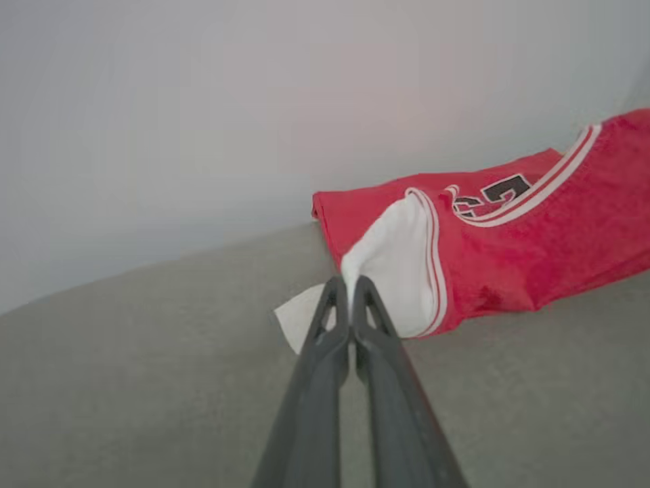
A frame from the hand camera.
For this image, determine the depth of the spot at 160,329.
Roughly 278 mm.
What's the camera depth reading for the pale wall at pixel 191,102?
Roughly 361 mm.
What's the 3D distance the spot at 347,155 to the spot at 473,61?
Roughly 198 mm.
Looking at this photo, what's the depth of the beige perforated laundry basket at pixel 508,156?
Not in this picture.
